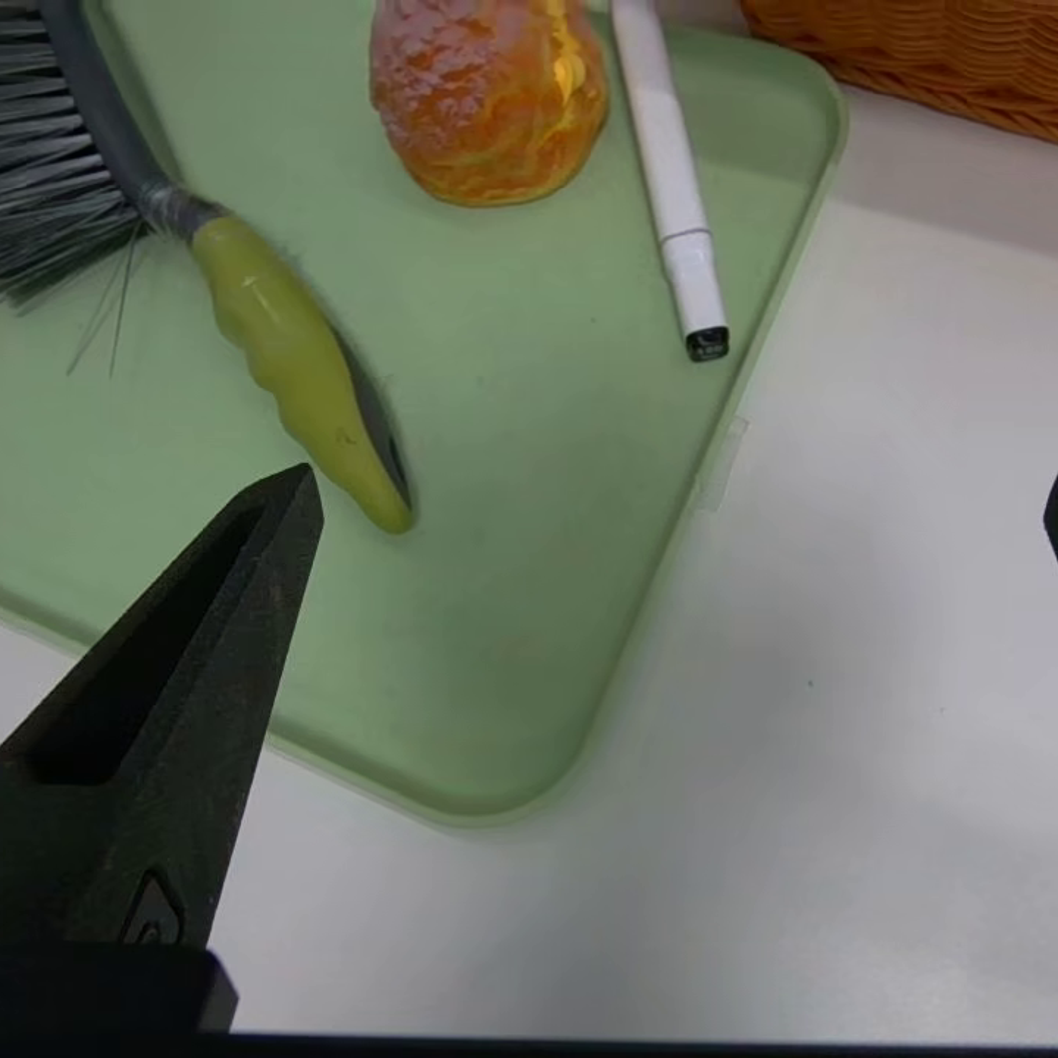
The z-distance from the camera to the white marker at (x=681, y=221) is 29 cm.
